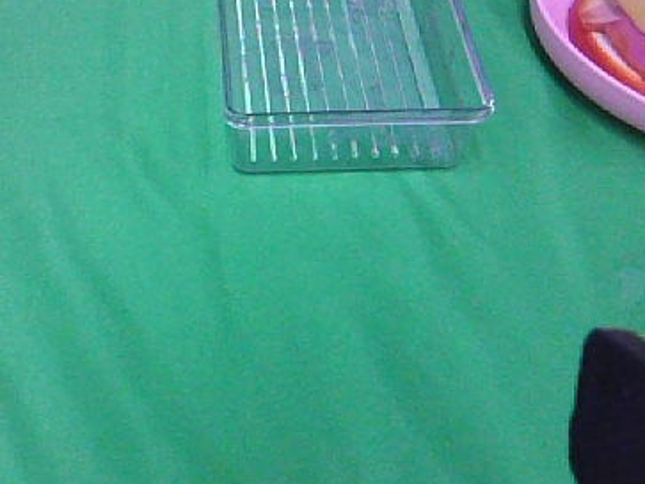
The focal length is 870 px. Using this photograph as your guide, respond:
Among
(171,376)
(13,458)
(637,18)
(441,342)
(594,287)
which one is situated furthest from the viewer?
(637,18)

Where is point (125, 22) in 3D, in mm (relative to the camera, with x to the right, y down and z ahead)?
(-119, -133, 515)

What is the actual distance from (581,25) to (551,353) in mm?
207

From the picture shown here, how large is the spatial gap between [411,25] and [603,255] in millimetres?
181

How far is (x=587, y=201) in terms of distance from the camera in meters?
0.474

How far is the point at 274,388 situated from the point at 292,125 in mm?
127

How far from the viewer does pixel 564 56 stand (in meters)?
0.502

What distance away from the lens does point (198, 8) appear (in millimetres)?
529

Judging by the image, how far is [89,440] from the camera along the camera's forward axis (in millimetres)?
367

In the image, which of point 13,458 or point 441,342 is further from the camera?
point 441,342

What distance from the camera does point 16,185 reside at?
1.433 feet

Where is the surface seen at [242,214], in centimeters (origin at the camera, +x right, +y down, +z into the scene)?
(-4.0, -1.4, 44.3)

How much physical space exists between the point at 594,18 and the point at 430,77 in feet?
0.326

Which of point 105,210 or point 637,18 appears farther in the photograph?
point 637,18

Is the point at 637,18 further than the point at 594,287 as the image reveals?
Yes

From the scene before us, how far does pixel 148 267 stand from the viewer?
418mm

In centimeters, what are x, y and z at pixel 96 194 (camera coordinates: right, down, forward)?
(-11.5, -2.4, 43.9)

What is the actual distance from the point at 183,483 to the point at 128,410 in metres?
0.039

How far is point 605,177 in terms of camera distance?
0.485m

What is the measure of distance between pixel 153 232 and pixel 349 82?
152 millimetres

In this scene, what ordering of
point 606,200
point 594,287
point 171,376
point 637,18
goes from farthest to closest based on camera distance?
point 637,18
point 606,200
point 594,287
point 171,376

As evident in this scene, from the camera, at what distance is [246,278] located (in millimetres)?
422

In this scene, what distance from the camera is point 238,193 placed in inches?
17.73
